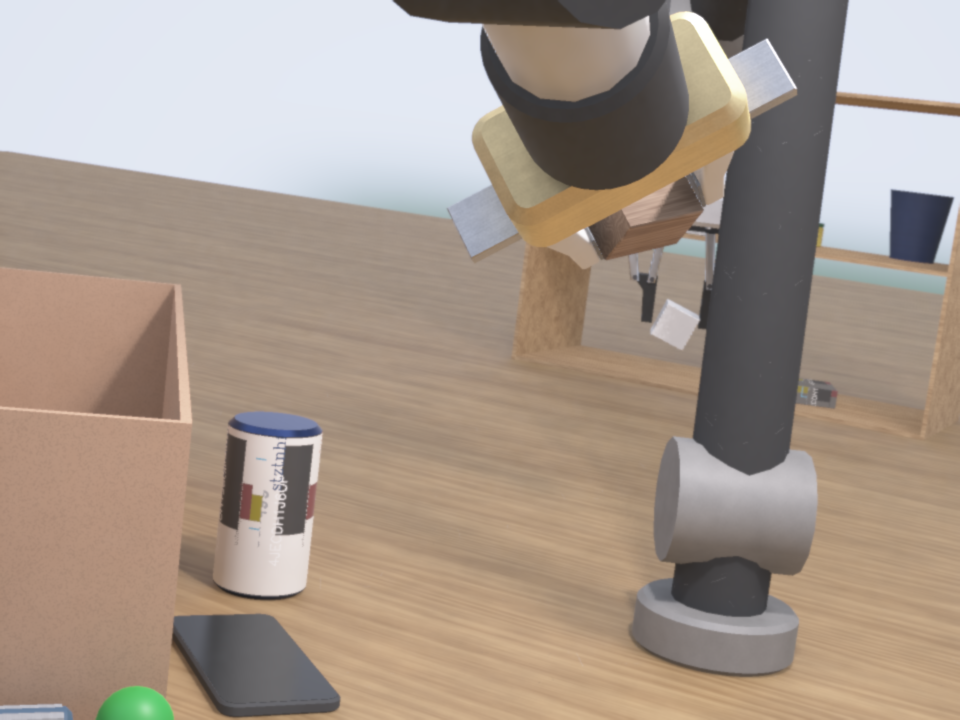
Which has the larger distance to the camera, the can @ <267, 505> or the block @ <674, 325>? block
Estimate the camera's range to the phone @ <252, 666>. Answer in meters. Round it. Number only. 0.90
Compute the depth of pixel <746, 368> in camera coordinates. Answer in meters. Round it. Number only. 1.01
